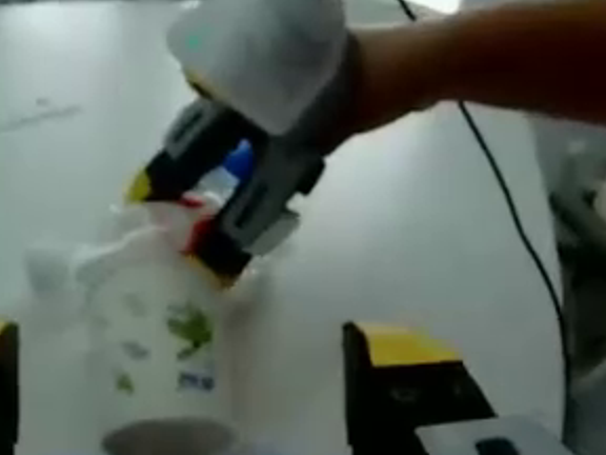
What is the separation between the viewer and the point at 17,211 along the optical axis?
28.3 centimetres

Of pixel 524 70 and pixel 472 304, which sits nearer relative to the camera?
pixel 524 70

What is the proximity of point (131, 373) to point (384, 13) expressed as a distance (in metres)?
2.386

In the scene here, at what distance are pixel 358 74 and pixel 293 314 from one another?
160mm

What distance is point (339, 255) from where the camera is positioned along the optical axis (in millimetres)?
373

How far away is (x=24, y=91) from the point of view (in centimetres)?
44.8

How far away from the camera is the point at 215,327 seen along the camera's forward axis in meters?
0.196

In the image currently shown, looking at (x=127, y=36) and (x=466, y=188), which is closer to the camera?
(x=466, y=188)

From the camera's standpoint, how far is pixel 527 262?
45.4 centimetres

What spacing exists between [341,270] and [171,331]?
200 millimetres

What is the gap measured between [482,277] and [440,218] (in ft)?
0.327

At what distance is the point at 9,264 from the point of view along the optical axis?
24.2cm

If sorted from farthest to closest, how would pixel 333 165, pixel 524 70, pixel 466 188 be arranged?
pixel 466 188 → pixel 333 165 → pixel 524 70

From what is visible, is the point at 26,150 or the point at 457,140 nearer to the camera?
the point at 26,150

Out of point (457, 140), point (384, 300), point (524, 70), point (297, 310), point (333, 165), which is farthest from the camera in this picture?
point (457, 140)

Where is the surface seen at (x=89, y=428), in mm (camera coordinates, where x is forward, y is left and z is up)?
(184, 94, -103)

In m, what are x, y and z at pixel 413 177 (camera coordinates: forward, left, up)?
(0.554, -0.141, 0.057)

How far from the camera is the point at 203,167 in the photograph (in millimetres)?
271

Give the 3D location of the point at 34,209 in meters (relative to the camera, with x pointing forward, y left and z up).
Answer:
(0.294, 0.200, 0.008)

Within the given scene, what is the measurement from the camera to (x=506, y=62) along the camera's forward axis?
0.213 meters

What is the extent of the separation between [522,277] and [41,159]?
0.486 m

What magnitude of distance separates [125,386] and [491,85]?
228mm

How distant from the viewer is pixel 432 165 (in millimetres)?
610
